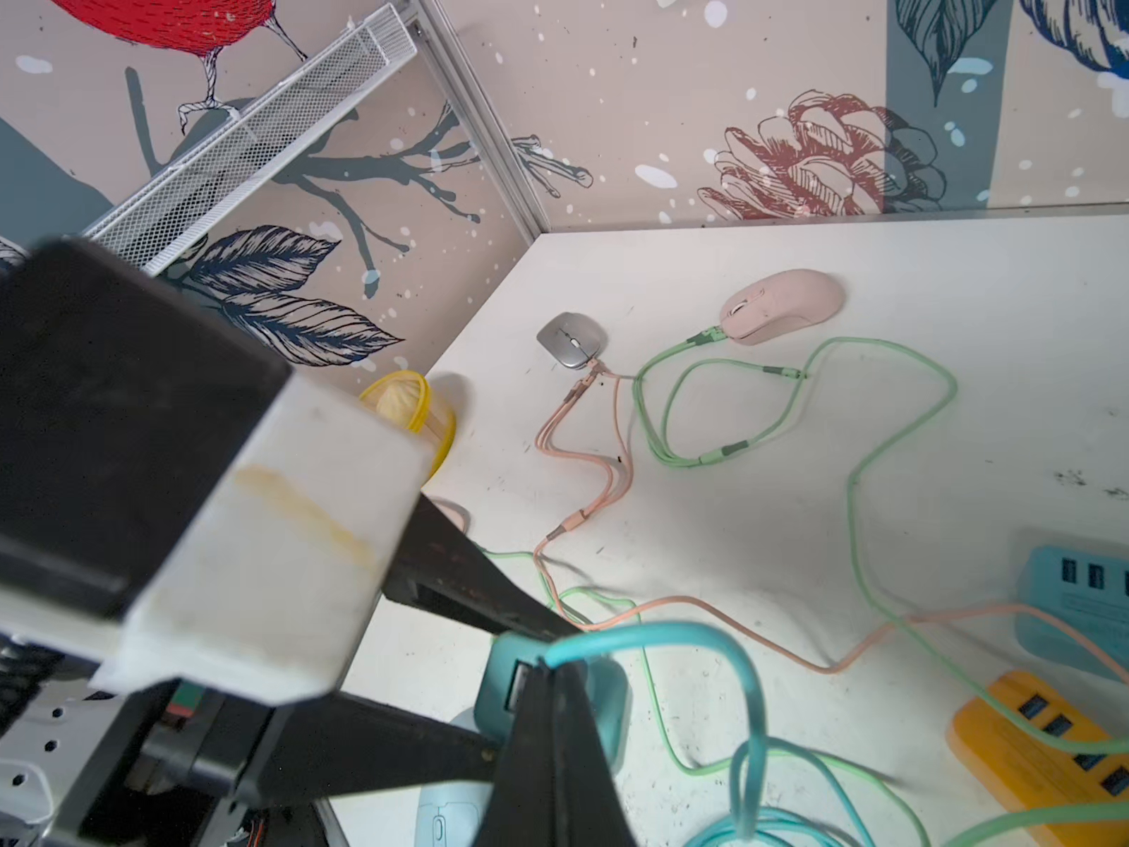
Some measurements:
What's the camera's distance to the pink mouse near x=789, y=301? around 44.4cm
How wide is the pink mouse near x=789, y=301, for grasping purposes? around 5.2cm
